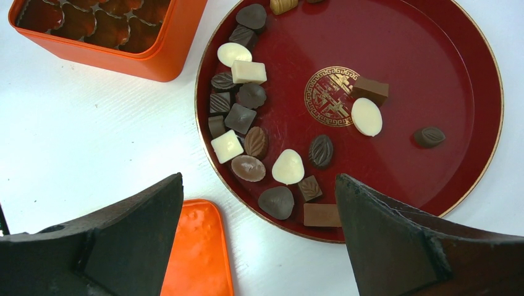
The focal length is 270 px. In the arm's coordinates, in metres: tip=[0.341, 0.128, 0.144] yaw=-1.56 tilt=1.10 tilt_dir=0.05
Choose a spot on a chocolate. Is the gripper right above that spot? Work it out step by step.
Chocolate: pixel (275, 200)
Spot straight below the gripper: (268, 190)
Offset right in the image: about 0.007 m
Offset up in the image: about -0.010 m
Image right, in the arm's axes = (cos(yaw), sin(yaw)) = (cos(-1.56), sin(-1.56)) = (0.011, -1.000)
Image up, in the arm's axes = (-sin(yaw), cos(yaw)) = (1.000, 0.011)
Move = offset right * image right + offset up * image up = 0.007 * (0.011, -1.000) + (-0.010) * (1.000, 0.011) = (-0.010, -0.007) m
New position = tip + move = (0.341, 0.128) + (-0.010, -0.007) = (0.331, 0.121) m
Length of the move = sqrt((-0.010)^2 + (-0.007)^2) = 0.012 m
Lined up (within 0.02 m)? 0.012 < 0.02, so yes
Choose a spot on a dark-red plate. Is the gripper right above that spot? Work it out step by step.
Dark-red plate: pixel (409, 43)
Spot straight below the gripper: (268, 190)
Offset right in the image: about 0.158 m
Offset up in the image: about 0.160 m
Image right, in the arm's axes = (cos(yaw), sin(yaw)) = (cos(-1.56), sin(-1.56)) = (0.011, -1.000)
Image up, in the arm's axes = (-sin(yaw), cos(yaw)) = (1.000, 0.011)
Move = offset right * image right + offset up * image up = 0.158 * (0.011, -1.000) + 0.160 * (1.000, 0.011) = (0.162, -0.156) m
New position = tip + move = (0.341, 0.128) + (0.162, -0.156) = (0.503, -0.028) m
Length of the move = sqrt(0.162^2 + (-0.156)^2) = 0.225 m
Lined up (within 0.02 m)? 0.225 >= 0.02, so no
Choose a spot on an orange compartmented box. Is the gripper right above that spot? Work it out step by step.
Orange compartmented box: pixel (153, 61)
Spot straight below the gripper: (268, 190)
Offset right in the image: about -0.117 m
Offset up in the image: about 0.131 m
Image right, in the arm's axes = (cos(yaw), sin(yaw)) = (cos(-1.56), sin(-1.56)) = (0.011, -1.000)
Image up, in the arm's axes = (-sin(yaw), cos(yaw)) = (1.000, 0.011)
Move = offset right * image right + offset up * image up = -0.117 * (0.011, -1.000) + 0.131 * (1.000, 0.011) = (0.130, 0.118) m
New position = tip + move = (0.341, 0.128) + (0.130, 0.118) = (0.471, 0.246) m
Length of the move = sqrt(0.130^2 + 0.118^2) = 0.176 m
Lined up (within 0.02 m)? 0.176 >= 0.02, so no
